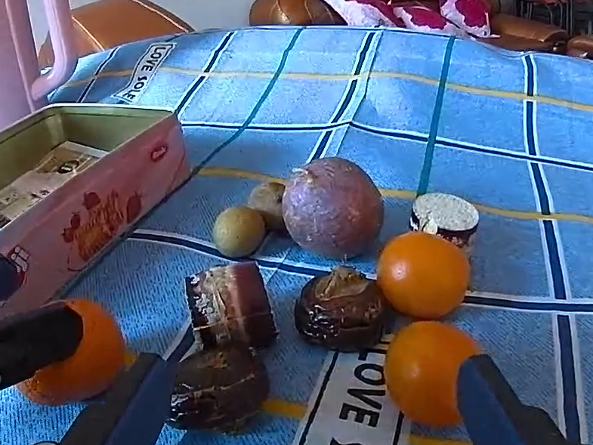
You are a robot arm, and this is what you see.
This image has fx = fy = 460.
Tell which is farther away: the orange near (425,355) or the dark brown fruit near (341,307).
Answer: dark brown fruit
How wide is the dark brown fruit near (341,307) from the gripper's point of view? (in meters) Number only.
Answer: 0.035
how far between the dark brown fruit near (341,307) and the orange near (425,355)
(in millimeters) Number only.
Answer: 41
